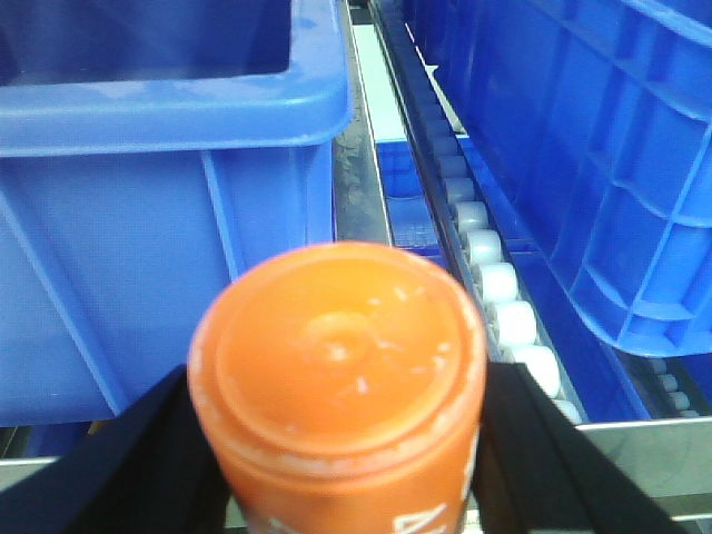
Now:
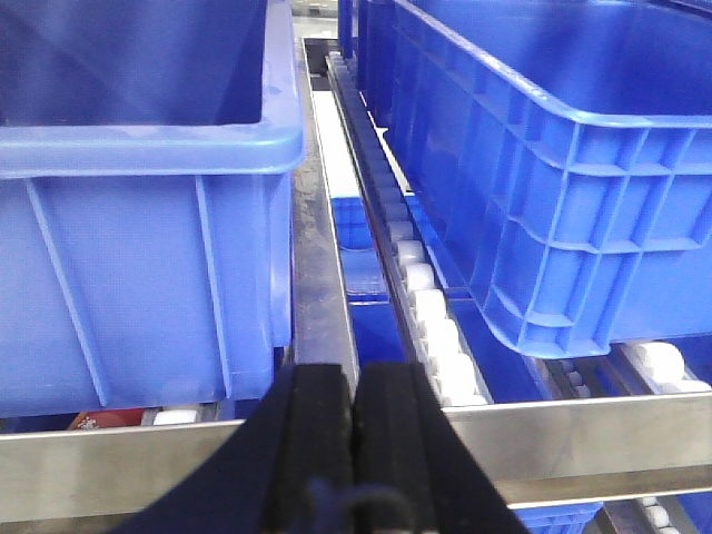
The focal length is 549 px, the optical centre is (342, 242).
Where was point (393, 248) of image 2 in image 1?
[450, 211]
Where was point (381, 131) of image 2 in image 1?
[430, 69]
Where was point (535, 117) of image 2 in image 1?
[662, 48]
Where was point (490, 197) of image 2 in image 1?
[583, 154]
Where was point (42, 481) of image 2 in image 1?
hidden
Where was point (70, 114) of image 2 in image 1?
[87, 60]
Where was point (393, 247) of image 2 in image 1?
[450, 209]
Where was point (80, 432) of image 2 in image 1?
hidden
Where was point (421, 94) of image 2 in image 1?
[485, 22]
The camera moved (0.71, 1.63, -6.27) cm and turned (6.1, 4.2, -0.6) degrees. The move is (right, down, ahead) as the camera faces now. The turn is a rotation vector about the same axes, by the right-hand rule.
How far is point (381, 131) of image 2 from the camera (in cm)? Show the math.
Same point in image 1: (430, 69)
Lens distortion: small
With the camera's turn undone = (430, 69) rotated by (-6.1, -4.2, 0.6) degrees = (389, 133)
Disparity in x = 389 − 381 = 8 px, too small to triangulate
Estimated depth ≈ 69.8 cm
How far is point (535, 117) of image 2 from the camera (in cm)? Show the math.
Same point in image 1: (662, 48)
Lens distortion: small
With the camera's turn undone = (662, 48) rotated by (-6.1, -4.2, 0.6) degrees = (603, 120)
Disparity in x = 603 − 535 = 68 px
Pixels from centre = 603 − 342 = 261 px
Depth = (focal length × move right − pixels from centre × move ahead) / disparity = (549 × 0.71 − 261 × (-6.27)) / 68 = (389.79 − (-1636.47)) / 68 = 2026.26 / 68 = 29.8 cm
